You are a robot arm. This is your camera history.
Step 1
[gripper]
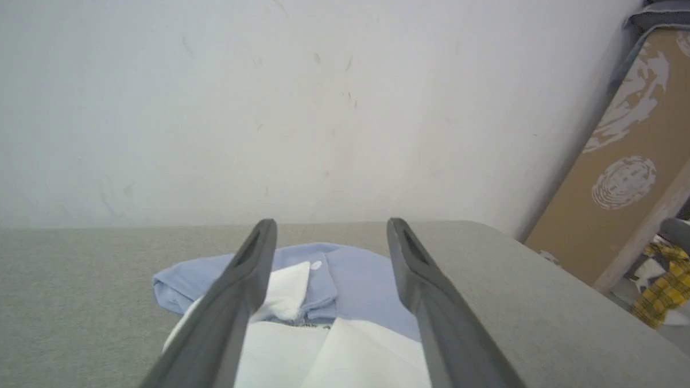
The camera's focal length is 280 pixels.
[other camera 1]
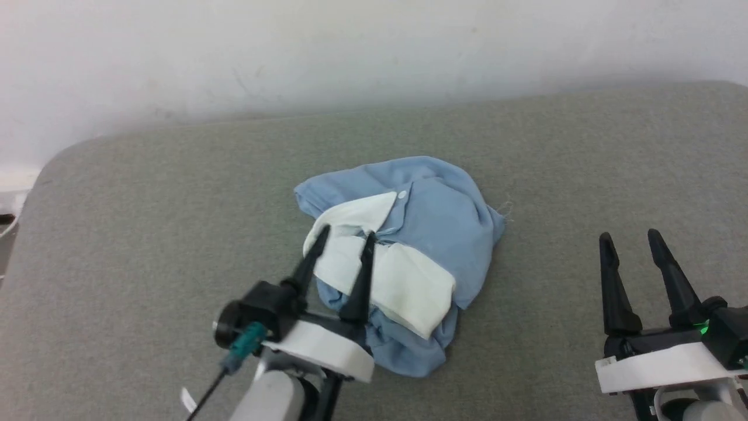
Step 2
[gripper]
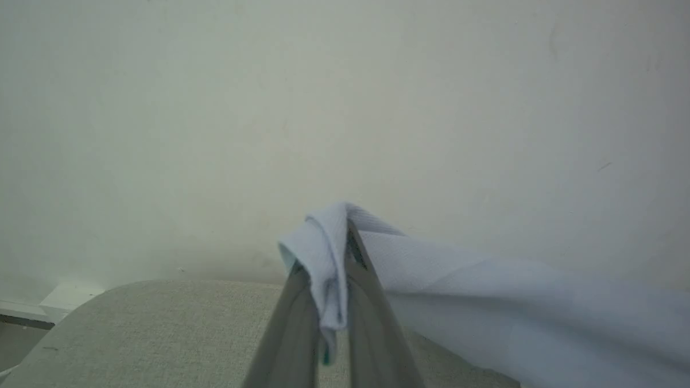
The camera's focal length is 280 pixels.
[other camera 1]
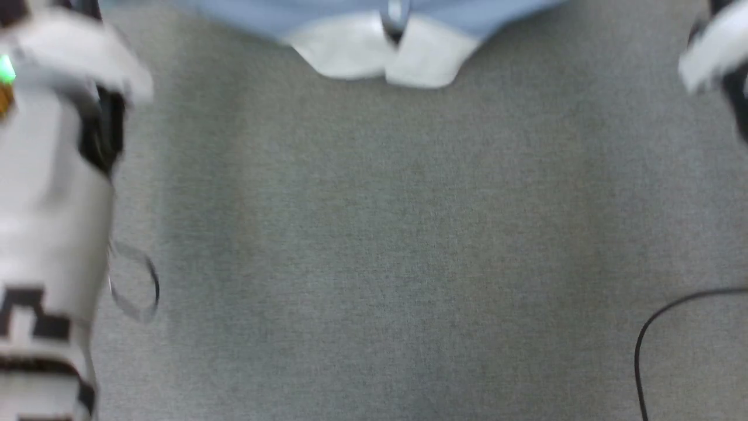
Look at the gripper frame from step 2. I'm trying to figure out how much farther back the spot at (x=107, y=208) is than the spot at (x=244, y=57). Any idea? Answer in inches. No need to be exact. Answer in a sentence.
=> Along the optical axis, the spot at (x=107, y=208) is offset behind the spot at (x=244, y=57) by 6 inches.
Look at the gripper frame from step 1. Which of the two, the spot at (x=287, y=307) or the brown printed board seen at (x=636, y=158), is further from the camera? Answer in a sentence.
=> As for the spot at (x=287, y=307) and the brown printed board seen at (x=636, y=158), the farther away is the brown printed board seen at (x=636, y=158).
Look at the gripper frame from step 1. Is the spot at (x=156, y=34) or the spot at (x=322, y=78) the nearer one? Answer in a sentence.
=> When the spot at (x=156, y=34) and the spot at (x=322, y=78) are compared by distance to the camera, the closer is the spot at (x=156, y=34).
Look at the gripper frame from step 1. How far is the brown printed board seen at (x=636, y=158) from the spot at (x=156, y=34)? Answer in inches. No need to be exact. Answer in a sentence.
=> The distance from the brown printed board seen at (x=636, y=158) to the spot at (x=156, y=34) is 47 inches.
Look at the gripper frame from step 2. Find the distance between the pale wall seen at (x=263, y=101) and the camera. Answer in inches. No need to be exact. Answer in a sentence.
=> Seen from the camera, the pale wall seen at (x=263, y=101) lies at a depth of 11 inches.
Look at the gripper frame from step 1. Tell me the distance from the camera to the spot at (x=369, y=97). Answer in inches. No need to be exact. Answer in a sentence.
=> The spot at (x=369, y=97) lies at roughly 22 inches from the camera.
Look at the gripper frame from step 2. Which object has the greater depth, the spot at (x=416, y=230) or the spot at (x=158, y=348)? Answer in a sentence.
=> Depth comparison of the spot at (x=416, y=230) and the spot at (x=158, y=348): the farther is the spot at (x=416, y=230).
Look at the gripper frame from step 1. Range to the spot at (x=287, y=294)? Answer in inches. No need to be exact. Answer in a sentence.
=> The distance between the lens and the spot at (x=287, y=294) is 11 inches.
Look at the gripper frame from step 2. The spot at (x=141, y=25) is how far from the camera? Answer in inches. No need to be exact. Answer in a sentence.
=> The depth of the spot at (x=141, y=25) is 10 inches.
